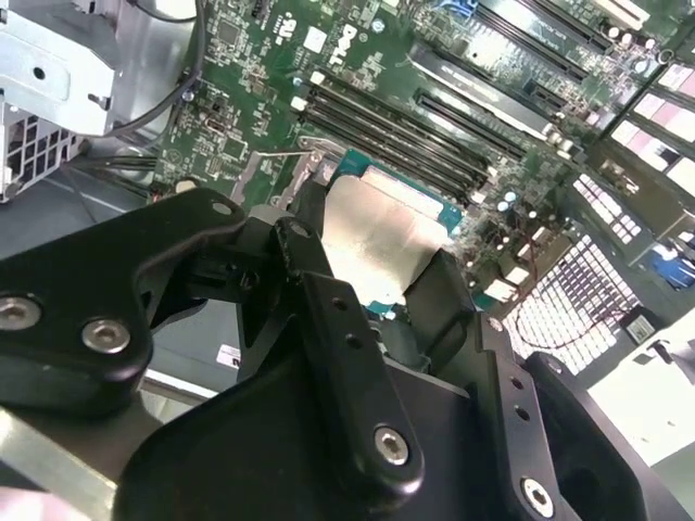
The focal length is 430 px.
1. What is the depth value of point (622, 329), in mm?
Maybe 239 mm.
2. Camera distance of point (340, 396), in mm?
Approximately 66 mm.
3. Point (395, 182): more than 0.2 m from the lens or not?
No.
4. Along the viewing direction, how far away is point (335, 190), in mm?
About 135 mm.
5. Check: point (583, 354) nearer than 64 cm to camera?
Yes.
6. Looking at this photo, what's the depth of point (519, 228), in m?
Around 0.350 m.
